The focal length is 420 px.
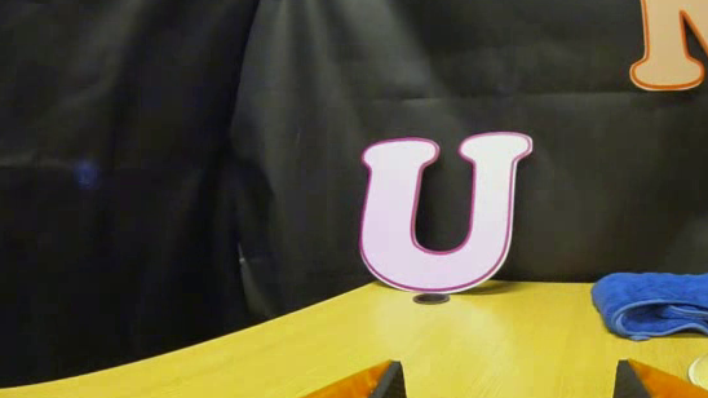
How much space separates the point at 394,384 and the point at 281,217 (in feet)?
2.688

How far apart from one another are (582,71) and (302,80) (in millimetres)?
611

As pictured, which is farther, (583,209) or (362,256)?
(362,256)

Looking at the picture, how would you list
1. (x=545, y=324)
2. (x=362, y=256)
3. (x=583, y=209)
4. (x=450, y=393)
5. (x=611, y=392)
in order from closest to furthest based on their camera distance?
1. (x=611, y=392)
2. (x=450, y=393)
3. (x=545, y=324)
4. (x=583, y=209)
5. (x=362, y=256)

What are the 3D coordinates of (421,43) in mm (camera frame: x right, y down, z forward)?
(123, -373, 815)

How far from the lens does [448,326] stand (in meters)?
0.497

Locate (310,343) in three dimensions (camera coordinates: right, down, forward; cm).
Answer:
(-6.1, 18.3, 45.4)

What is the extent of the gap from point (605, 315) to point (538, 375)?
148mm

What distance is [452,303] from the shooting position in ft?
1.967

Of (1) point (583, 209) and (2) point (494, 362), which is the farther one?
(1) point (583, 209)

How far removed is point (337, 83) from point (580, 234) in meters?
0.641

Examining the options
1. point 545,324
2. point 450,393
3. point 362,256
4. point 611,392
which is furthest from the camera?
point 362,256

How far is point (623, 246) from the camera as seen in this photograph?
0.568m

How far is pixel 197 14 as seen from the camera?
2.876 feet

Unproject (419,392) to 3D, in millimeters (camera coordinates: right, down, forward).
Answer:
(42, 189, 322)

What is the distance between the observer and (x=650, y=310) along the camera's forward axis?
360 mm

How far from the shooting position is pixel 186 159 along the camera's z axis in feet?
2.936

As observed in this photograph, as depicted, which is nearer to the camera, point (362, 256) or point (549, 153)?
point (549, 153)

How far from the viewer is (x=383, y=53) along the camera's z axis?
86.8 centimetres

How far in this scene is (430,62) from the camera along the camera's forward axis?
805 mm

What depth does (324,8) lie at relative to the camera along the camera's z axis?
3.082 feet

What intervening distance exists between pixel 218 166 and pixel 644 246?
91.2cm
